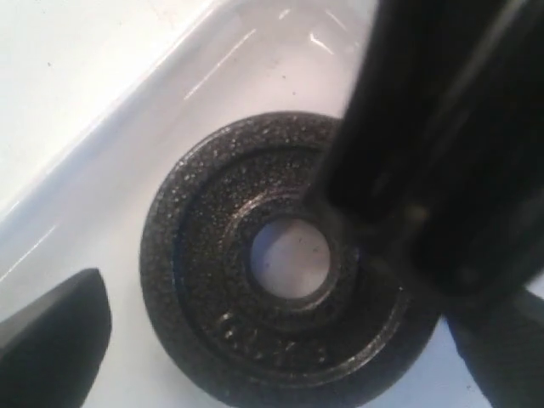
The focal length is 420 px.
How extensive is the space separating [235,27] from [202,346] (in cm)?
10.4

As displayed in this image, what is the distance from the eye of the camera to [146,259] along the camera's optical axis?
0.380 feet

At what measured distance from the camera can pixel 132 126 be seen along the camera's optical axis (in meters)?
0.145

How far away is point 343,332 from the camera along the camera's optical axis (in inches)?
4.53

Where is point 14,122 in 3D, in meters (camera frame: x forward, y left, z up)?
(0.147, 0.089, 0.022)

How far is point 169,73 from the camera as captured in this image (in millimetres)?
146

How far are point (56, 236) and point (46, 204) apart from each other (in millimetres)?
12

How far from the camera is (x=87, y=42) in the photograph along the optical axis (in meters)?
0.148

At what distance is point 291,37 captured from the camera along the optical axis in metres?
0.145

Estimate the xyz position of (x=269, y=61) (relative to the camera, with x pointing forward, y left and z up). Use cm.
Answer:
(14.5, 0.0, 4.3)

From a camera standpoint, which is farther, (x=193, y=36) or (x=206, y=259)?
(x=193, y=36)

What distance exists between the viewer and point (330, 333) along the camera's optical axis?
0.115 m

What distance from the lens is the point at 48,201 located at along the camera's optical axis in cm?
14.4

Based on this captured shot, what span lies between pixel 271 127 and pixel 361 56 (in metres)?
0.048

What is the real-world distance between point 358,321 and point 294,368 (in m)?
0.021

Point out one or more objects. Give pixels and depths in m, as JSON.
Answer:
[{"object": "tray", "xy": [280, 51], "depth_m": 0.145}, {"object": "black plate", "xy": [230, 341], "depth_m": 0.115}]
